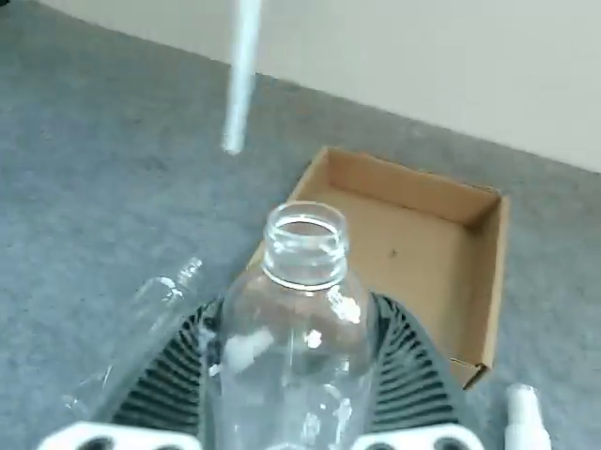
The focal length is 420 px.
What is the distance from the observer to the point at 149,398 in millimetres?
83

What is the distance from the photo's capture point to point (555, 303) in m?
0.311

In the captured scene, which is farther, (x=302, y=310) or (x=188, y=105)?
(x=188, y=105)

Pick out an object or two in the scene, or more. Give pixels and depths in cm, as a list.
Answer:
- cardboard box [414,234]: 34.7 cm

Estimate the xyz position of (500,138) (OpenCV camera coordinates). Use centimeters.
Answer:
(20.0, -9.2, 44.8)

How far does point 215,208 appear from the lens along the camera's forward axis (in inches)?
14.03

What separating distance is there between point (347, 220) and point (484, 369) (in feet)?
0.523

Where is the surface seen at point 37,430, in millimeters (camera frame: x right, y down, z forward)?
(-152, 115, 234)

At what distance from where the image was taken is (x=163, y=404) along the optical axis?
0.274 ft

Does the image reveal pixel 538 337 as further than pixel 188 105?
No

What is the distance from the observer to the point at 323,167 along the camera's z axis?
0.356m

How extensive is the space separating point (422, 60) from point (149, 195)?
296 mm

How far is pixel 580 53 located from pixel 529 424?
0.319m

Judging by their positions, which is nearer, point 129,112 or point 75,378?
point 75,378

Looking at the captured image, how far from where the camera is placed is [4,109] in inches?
17.12

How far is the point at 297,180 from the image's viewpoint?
38.5 cm

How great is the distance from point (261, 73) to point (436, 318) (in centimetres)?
36.5

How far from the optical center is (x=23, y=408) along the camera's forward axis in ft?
0.793
